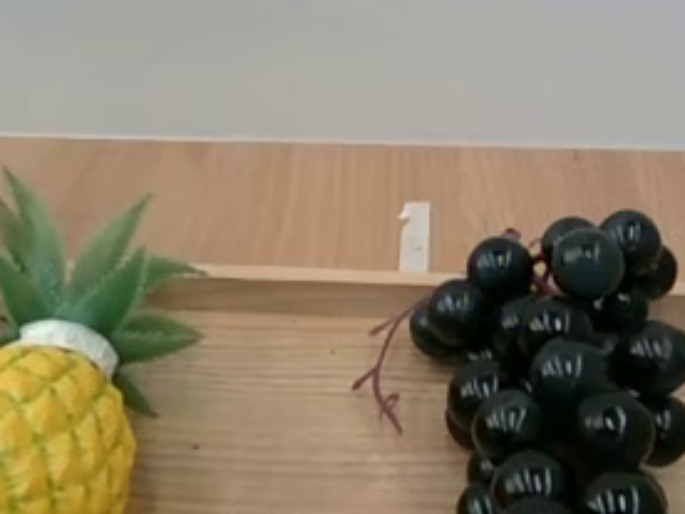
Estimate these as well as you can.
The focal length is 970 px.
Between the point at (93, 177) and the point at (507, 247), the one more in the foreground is the point at (507, 247).
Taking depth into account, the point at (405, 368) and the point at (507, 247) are 0.055 m apart.
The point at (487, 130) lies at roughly 0.480 m from the camera.
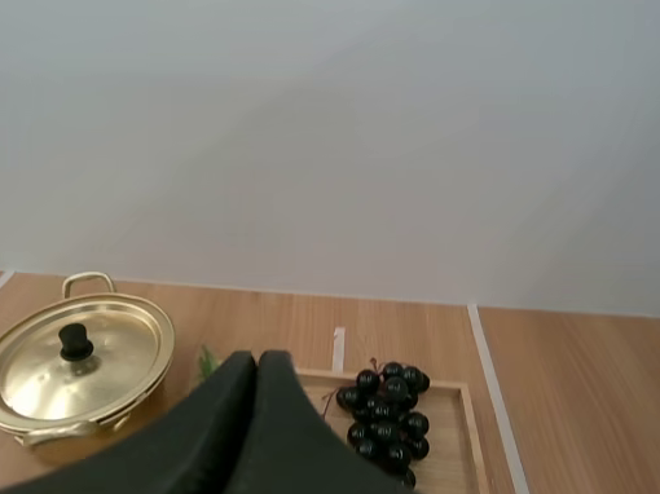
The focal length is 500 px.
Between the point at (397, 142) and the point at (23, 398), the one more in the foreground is the point at (23, 398).
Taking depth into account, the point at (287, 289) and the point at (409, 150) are 0.240 m apart.
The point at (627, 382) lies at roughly 0.546 m from the camera.
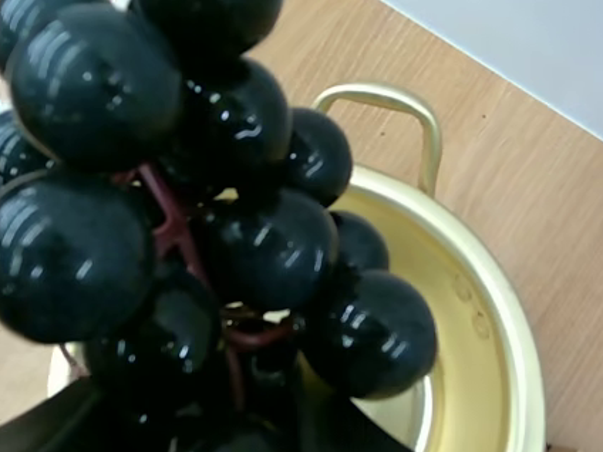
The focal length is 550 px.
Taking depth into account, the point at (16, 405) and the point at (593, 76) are 0.342 m apart.
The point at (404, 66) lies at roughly 0.308 m from the camera.
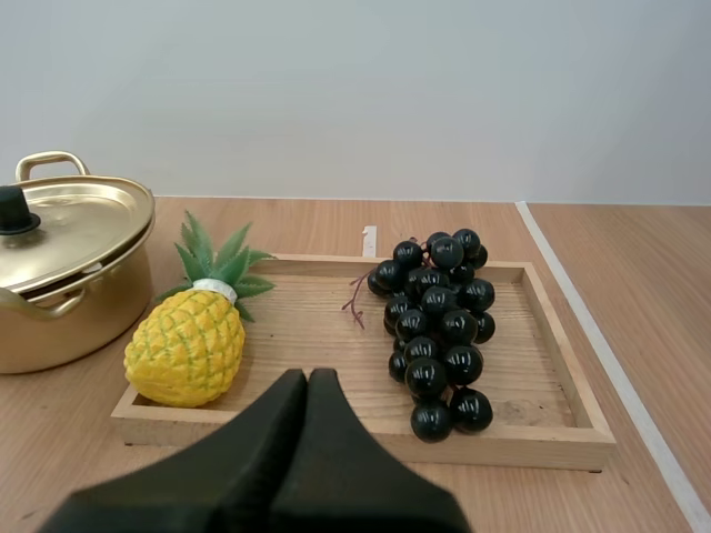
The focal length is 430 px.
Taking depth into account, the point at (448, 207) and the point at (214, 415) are 0.333 m apart.
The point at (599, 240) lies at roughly 0.413 m from the camera.
